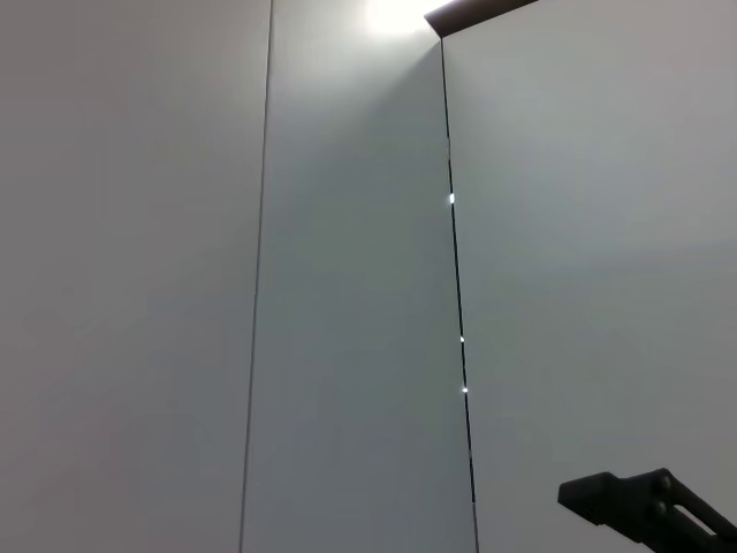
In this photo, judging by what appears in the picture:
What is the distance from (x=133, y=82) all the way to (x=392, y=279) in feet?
1.258

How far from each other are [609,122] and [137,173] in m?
0.614

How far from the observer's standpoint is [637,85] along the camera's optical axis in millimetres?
864

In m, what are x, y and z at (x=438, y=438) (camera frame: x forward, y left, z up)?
(0.824, -0.091, -0.187)

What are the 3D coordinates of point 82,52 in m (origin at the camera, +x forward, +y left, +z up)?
(0.470, 0.185, 0.151)

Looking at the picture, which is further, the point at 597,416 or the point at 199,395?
the point at 597,416

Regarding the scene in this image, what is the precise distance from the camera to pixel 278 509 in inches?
21.83

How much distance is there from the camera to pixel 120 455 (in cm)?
43.7

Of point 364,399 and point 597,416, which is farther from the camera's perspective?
point 597,416

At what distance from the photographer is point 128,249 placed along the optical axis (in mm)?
473

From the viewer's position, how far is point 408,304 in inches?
32.43

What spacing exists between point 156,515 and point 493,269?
0.596 meters

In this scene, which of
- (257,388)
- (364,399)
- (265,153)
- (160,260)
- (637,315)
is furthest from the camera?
(637,315)

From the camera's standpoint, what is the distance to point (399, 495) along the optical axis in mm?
721

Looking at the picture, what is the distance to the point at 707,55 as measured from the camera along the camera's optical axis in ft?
2.691

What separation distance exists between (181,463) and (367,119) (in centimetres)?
48.4

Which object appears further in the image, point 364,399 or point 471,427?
point 471,427

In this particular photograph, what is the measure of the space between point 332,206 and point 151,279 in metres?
0.268

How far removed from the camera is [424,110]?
979 mm

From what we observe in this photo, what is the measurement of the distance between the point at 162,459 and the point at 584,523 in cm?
51.4

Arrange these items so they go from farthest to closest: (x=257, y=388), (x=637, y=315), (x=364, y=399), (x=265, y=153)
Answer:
(x=637, y=315) → (x=364, y=399) → (x=265, y=153) → (x=257, y=388)

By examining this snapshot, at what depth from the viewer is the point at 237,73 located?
2.017ft

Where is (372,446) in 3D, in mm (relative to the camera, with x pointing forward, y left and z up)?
(695, -11, -166)
